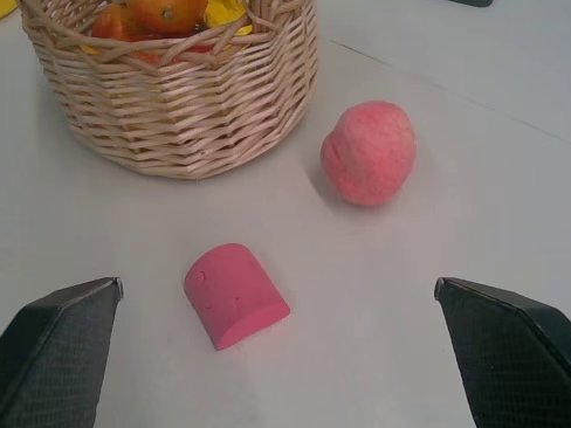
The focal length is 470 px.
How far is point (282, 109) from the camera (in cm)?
30.9
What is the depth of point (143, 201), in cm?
32.3
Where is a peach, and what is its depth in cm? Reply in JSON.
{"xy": [369, 154], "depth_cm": 28.1}
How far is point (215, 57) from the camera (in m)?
0.253
